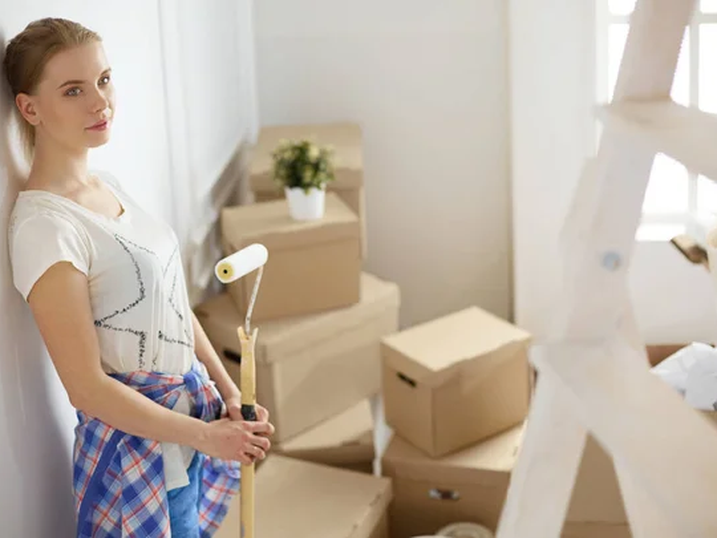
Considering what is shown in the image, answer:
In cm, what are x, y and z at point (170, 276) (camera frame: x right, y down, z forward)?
(-32, 1, 184)

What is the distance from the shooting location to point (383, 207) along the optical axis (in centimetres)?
357

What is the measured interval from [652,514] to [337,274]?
5.13 feet

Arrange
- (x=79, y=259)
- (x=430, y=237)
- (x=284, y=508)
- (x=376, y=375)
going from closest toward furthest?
(x=79, y=259)
(x=284, y=508)
(x=376, y=375)
(x=430, y=237)

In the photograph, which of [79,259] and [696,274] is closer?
[79,259]

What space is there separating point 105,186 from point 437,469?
1.13 metres

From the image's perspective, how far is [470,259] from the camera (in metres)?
3.60

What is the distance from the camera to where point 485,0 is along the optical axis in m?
3.34

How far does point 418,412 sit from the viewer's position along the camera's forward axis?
260cm

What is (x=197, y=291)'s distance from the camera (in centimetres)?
294

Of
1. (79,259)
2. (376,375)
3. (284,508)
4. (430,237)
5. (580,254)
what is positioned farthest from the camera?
(430,237)

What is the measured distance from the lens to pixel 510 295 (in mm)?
3614

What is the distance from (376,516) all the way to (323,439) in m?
0.36

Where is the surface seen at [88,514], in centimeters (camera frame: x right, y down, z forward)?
(-45, 41, 178)

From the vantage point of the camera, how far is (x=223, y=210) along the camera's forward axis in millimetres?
2918

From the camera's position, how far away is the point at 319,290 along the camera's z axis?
9.08ft

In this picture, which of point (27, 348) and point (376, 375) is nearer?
point (27, 348)

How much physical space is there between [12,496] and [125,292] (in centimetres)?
37

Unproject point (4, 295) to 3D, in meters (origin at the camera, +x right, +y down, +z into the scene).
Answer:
(-0.55, 0.04, 1.68)

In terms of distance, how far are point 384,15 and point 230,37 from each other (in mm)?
489

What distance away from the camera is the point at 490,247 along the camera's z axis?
11.7 feet

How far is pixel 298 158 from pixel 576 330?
1.62 m

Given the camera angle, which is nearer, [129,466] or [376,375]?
[129,466]
